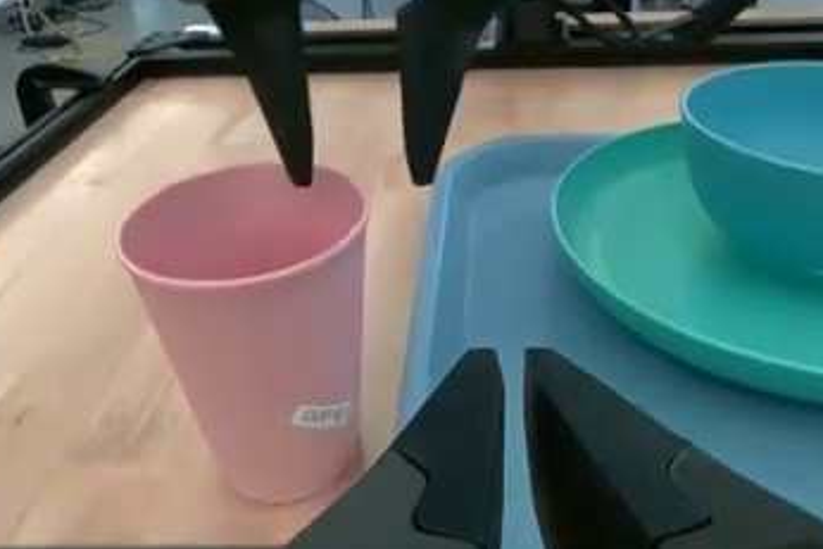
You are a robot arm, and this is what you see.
Q1. How about the cup at x=248, y=338, does it exceed 4 in across?
A1. nope

Q2. Give me a length estimate for the cup at x=248, y=338.
A2. 4.8 in

